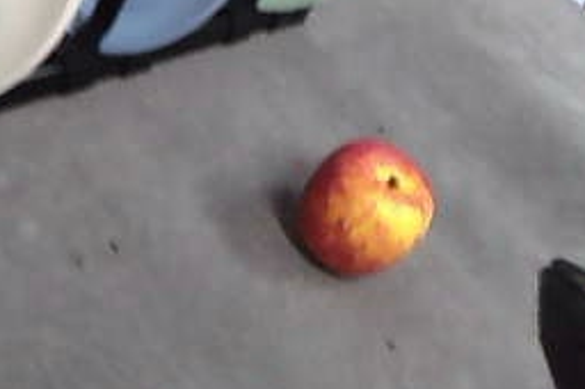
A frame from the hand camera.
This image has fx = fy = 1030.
Give me the width of the red-and-yellow apple, please. Measure in inches. Return JSON.
Answer: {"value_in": 3.1}
